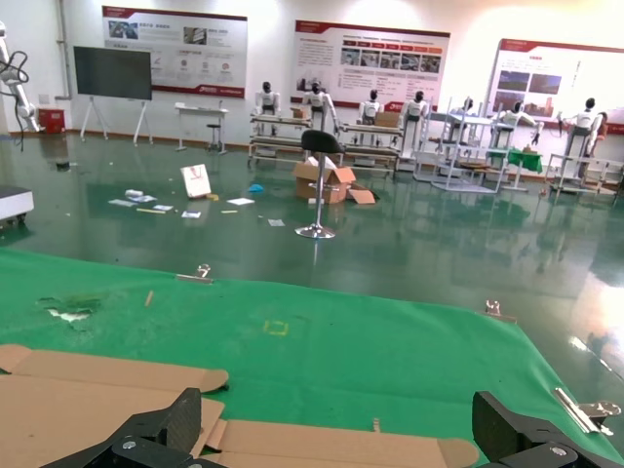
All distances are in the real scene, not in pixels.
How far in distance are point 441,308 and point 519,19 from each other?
5.592 m

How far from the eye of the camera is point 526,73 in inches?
193.33

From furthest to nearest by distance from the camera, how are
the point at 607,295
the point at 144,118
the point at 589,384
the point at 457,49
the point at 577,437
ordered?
the point at 144,118
the point at 457,49
the point at 607,295
the point at 589,384
the point at 577,437

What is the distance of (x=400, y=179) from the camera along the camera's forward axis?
5.378m

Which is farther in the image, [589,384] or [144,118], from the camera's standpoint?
[144,118]

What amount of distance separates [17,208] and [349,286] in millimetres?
2446

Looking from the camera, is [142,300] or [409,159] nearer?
[142,300]

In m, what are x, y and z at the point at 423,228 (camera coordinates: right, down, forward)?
(1.036, -0.074, 3.616)

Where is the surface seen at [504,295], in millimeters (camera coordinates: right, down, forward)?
(1245, 389, 2484)

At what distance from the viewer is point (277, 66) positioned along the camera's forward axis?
17.684ft

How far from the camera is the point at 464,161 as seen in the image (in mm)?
5295

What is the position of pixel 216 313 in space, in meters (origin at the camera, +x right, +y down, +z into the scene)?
(-0.167, 0.133, 0.658)

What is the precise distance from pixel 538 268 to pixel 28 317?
3.210m

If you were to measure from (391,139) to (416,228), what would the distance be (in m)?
2.219

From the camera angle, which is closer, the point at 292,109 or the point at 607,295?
the point at 607,295

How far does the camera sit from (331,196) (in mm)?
4214

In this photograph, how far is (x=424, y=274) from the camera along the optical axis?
271.2cm

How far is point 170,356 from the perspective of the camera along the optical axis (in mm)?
537

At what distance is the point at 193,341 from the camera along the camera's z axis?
574 millimetres

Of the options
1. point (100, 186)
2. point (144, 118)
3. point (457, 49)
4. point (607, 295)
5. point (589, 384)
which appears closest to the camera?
point (589, 384)

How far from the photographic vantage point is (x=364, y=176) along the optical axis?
5.377 m

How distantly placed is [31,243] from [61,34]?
4.371 metres

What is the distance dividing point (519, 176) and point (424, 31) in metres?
2.436
